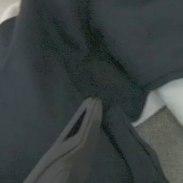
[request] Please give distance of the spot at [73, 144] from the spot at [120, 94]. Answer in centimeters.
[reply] Somewhere around 7.6 centimeters.
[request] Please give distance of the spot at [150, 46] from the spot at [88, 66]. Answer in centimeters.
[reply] Somewhere around 4.0 centimeters.
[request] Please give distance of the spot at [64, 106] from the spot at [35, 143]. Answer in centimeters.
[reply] Somewhere around 2.2 centimeters.
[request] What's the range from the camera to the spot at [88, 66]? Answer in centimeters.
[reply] Roughly 16.0 centimeters.
